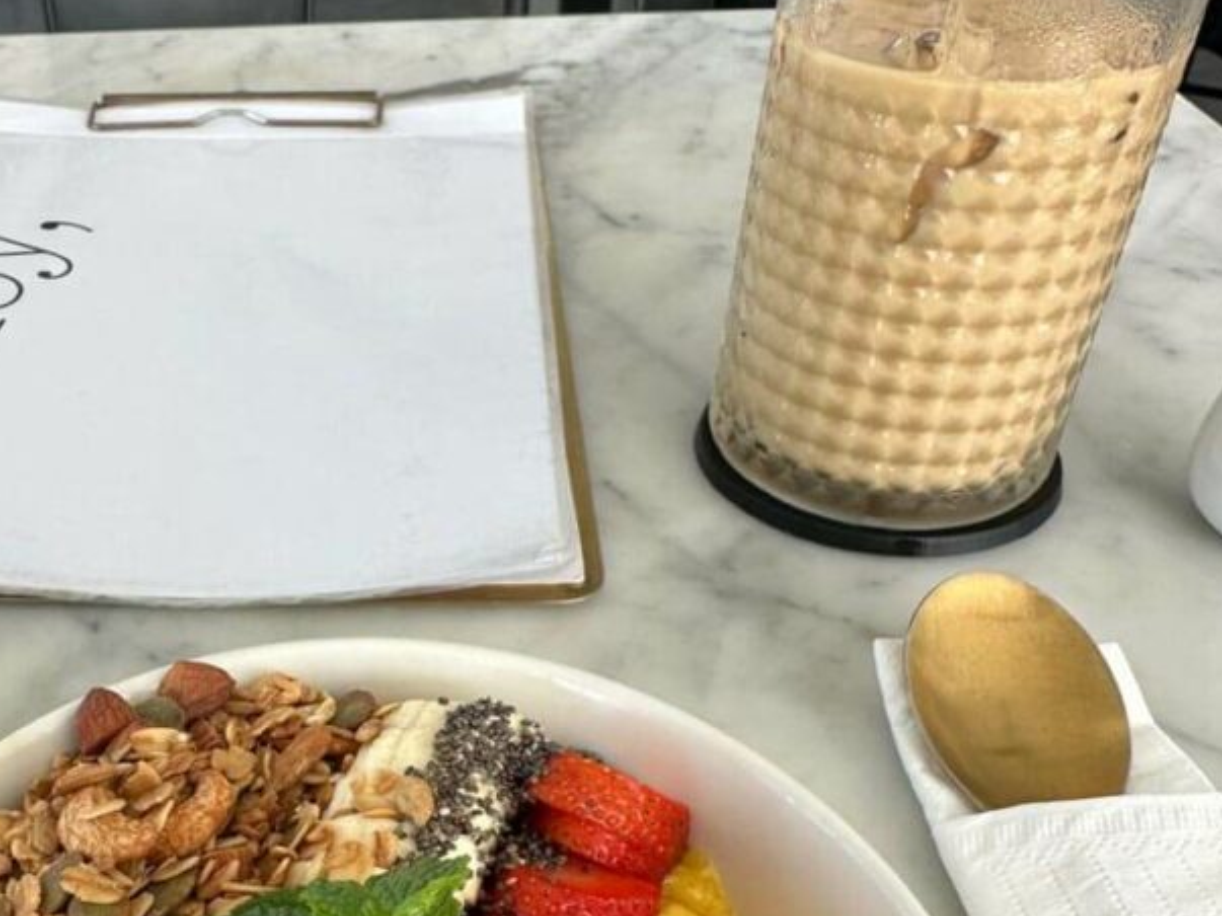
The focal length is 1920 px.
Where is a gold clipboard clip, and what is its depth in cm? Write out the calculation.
Position in the image: (238, 108)
Opposite edges: (86, 112), (384, 108)
Apparent span = √((384 - 86)² + (112 - 108)²) = 298 px
Physical span ≈ 9.1 cm
Depth = focal length · physical span / apparent span = 1920 · 9.1 / 298 = 58.6 cm
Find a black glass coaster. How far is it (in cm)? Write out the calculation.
Position in the image: (872, 536)
Opposite edges: (720, 493), (1030, 531)
Apparent span = √((1030 - 720)² + (531 - 493)²) = 312 px
Physical span ≈ 6.9 cm
Depth = focal length · physical span / apparent span = 1920 · 6.9 / 312 = 42.5 cm
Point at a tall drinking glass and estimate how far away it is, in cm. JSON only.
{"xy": [949, 161], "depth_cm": 35.4}
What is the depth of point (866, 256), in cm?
37.2
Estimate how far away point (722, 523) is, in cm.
43.2
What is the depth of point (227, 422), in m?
0.451
